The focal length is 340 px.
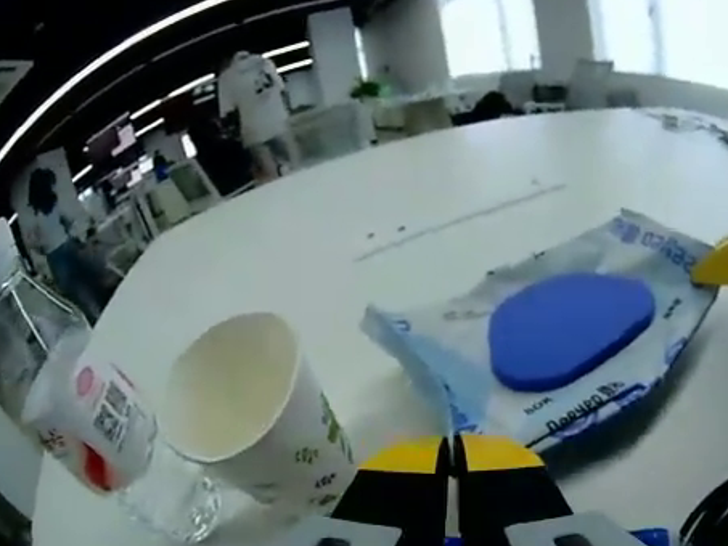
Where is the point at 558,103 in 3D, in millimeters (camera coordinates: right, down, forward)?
(1291, -1237, 1904)

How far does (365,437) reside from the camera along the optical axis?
16.7 centimetres

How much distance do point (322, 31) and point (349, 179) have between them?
5470 millimetres

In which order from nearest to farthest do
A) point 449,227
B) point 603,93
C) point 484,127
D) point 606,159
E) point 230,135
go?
point 449,227
point 606,159
point 484,127
point 603,93
point 230,135

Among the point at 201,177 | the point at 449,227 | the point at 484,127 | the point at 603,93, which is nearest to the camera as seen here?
the point at 449,227

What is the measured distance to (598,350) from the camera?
0.132 metres

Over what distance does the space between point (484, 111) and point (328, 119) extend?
116.6cm

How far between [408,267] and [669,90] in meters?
2.485

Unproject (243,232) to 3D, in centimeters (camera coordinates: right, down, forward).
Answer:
(-20.4, -6.8, 54.5)

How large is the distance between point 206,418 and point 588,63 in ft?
7.719

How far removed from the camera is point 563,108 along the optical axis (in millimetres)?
1833

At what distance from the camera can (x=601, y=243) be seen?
7.76 inches

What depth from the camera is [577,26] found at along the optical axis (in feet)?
5.945

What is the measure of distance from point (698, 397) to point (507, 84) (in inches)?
118.96

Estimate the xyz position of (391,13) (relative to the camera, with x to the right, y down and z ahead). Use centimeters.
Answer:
(16.6, -437.0, 453.9)

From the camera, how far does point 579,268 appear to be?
0.195 m

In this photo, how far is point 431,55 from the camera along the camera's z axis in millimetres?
4040

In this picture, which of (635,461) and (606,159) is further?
(606,159)

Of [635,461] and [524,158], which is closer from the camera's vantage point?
[635,461]

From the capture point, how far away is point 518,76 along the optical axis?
91.25 inches

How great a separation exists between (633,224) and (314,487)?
0.252 meters

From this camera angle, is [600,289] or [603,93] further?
[603,93]

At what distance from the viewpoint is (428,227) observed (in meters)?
0.364
